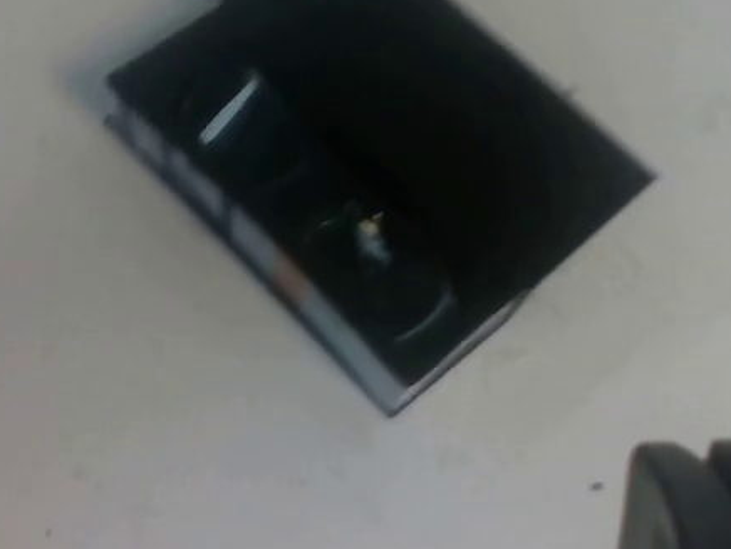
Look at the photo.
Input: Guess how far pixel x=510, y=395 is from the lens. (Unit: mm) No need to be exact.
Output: 388 mm
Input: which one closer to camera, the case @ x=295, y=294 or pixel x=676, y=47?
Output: the case @ x=295, y=294
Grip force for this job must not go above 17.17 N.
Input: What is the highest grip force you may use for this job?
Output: 17.17 N
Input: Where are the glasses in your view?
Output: The glasses appear to be lying on top of a black, box-like or book-like object.
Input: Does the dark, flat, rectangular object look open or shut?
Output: It looks shut.
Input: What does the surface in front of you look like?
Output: Plain and pale, with a few dark specks
